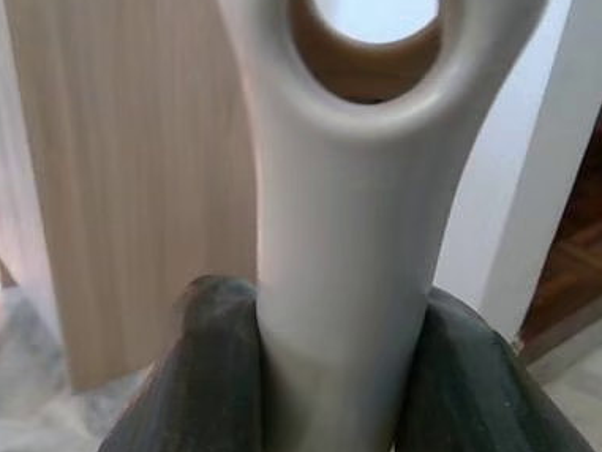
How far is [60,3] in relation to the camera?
804 millimetres

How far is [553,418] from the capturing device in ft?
0.249

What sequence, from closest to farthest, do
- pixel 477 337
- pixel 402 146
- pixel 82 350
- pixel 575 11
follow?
pixel 402 146, pixel 477 337, pixel 575 11, pixel 82 350

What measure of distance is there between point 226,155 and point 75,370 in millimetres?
441

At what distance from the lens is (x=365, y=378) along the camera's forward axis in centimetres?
7.7

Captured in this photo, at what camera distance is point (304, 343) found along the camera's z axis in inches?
3.03

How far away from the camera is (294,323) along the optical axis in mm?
75

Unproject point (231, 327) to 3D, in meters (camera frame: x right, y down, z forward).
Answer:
(-0.009, 0.013, 0.080)

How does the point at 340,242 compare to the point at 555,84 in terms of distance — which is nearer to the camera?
the point at 340,242

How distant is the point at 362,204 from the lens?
6.3 cm

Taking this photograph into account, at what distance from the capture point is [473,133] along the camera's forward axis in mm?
70

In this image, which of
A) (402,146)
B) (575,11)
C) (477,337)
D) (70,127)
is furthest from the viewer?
(70,127)

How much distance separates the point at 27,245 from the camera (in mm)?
1027

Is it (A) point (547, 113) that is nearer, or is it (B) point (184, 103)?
(A) point (547, 113)

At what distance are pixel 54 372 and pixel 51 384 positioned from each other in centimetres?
3.3

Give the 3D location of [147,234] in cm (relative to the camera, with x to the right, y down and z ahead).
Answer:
(-24.5, 1.5, 102.9)

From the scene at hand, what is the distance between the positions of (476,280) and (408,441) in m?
0.852

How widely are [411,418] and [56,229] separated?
3.016ft

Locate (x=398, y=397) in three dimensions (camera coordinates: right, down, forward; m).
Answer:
(0.012, 0.022, 0.080)

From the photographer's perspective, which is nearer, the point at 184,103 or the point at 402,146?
the point at 402,146

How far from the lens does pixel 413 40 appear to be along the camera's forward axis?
70 millimetres

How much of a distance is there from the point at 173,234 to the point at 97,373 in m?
0.281
